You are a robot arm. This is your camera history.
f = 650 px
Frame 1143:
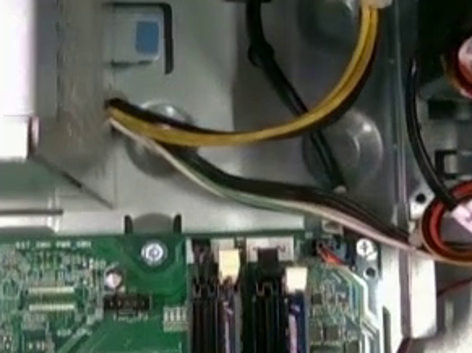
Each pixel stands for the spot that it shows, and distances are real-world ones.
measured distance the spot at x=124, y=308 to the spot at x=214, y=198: 50 millimeters
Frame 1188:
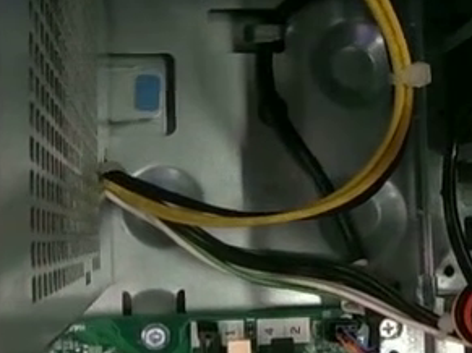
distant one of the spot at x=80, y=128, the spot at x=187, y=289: the spot at x=187, y=289
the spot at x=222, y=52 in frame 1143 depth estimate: 236 millimeters
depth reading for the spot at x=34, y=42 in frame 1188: 79 millimeters
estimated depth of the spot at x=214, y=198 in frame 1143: 228 millimeters
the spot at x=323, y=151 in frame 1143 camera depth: 234 millimeters
